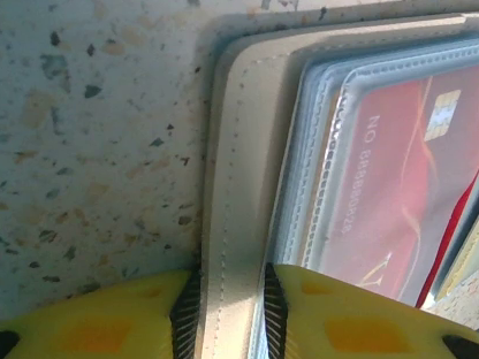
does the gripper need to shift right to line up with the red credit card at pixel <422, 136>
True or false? true
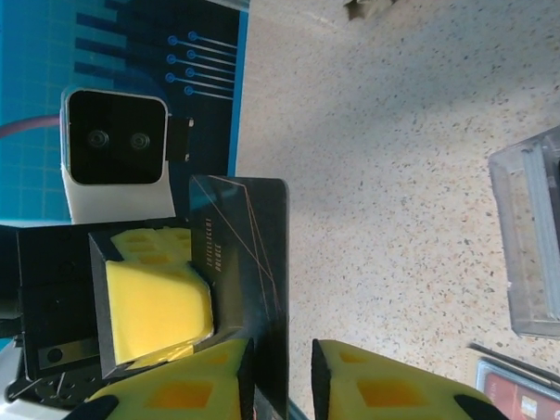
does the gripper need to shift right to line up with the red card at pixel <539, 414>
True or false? true
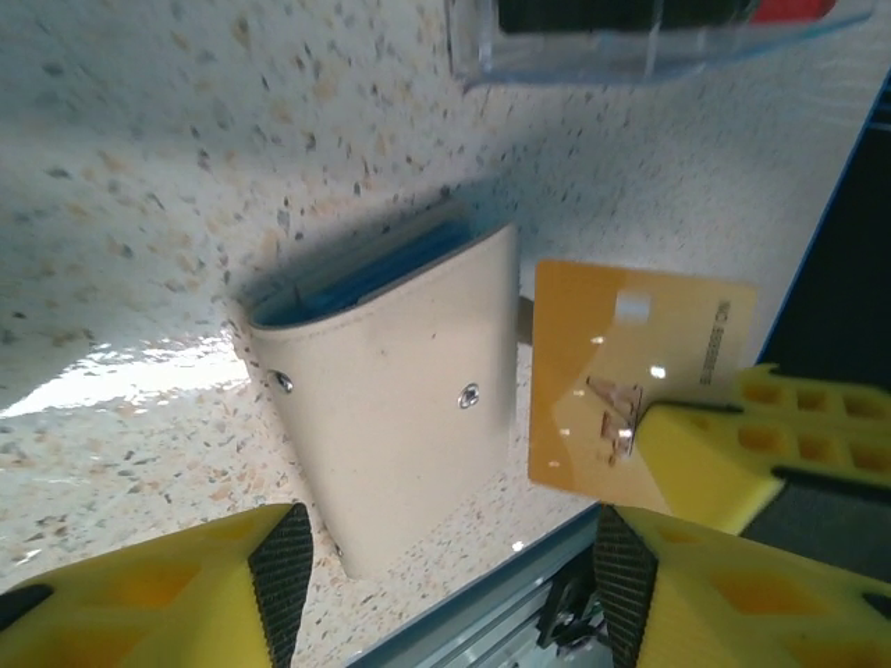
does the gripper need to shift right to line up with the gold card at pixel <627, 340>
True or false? true
